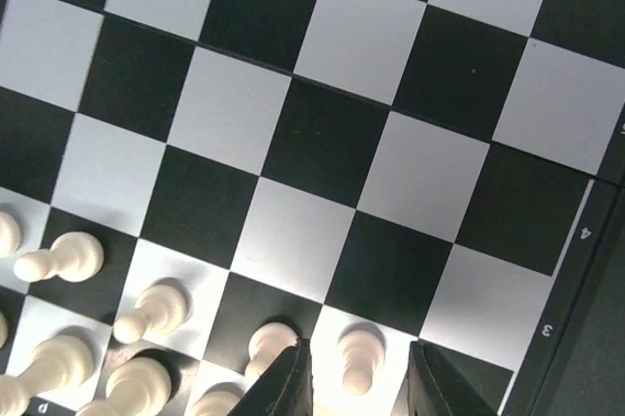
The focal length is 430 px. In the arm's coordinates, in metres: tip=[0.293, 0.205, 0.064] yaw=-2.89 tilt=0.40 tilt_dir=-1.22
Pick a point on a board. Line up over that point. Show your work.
Board: at (325, 143)
Going straight down, the gripper lands at: (363, 319)
Error right in the image ~ -0.011 m
Error up in the image ~ 0.053 m
Image right, in the arm's axes = (cos(yaw), sin(yaw)) = (cos(-2.89), sin(-2.89)) = (-0.969, -0.249)
Image up, in the arm's axes = (-sin(yaw), cos(yaw)) = (0.249, -0.969)
Move = error right * image right + error up * image up = -0.011 * (-0.969, -0.249) + 0.053 * (0.249, -0.969) = (0.024, -0.049) m
New position = tip + move = (0.293, 0.205) + (0.024, -0.049) = (0.317, 0.156) m
Distance to move = sqrt(0.024**2 + (-0.049)**2) = 0.055 m
Lined up before moving (within 0.02 m)? 0.055 >= 0.02, so no
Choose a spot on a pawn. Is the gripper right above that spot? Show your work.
Pawn: at (74, 258)
Going straight down, the gripper lands at: (363, 319)
Error right in the image ~ -0.088 m
Error up in the image ~ 0.019 m
Image right, in the arm's axes = (cos(yaw), sin(yaw)) = (cos(-2.89), sin(-2.89)) = (-0.969, -0.249)
Image up, in the arm's axes = (-sin(yaw), cos(yaw)) = (0.249, -0.969)
Move = error right * image right + error up * image up = -0.088 * (-0.969, -0.249) + 0.019 * (0.249, -0.969) = (0.090, 0.004) m
New position = tip + move = (0.293, 0.205) + (0.090, 0.004) = (0.383, 0.209) m
Distance to move = sqrt(0.090**2 + 0.004**2) = 0.090 m
Lined up (within 0.02 m)? 0.090 >= 0.02, so no
